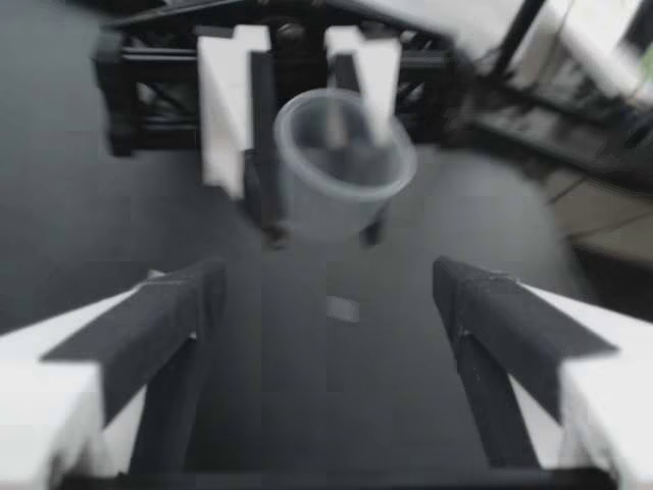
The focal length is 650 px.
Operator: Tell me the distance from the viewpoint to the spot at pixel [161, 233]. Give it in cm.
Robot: 38.0 centimeters
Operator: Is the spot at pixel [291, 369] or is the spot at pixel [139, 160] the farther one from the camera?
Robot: the spot at pixel [139, 160]
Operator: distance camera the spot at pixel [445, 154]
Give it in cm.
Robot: 59.4 centimeters
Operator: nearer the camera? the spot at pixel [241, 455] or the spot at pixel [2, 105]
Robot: the spot at pixel [241, 455]
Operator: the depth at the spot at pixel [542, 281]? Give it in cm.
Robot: 48.5 centimeters
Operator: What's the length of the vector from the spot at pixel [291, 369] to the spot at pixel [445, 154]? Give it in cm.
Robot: 31.9 centimeters
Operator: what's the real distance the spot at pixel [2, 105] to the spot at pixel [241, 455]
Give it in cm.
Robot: 28.1 centimeters
